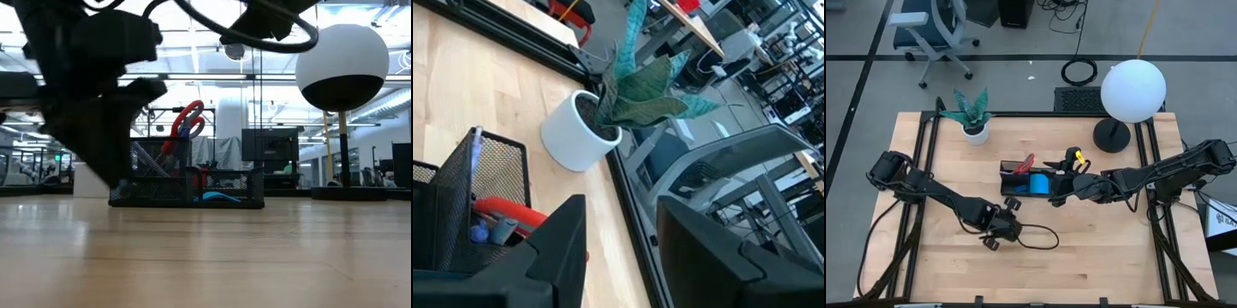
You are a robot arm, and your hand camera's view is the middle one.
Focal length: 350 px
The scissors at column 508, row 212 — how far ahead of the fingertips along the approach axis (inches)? 3.7
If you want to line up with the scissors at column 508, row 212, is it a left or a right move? left
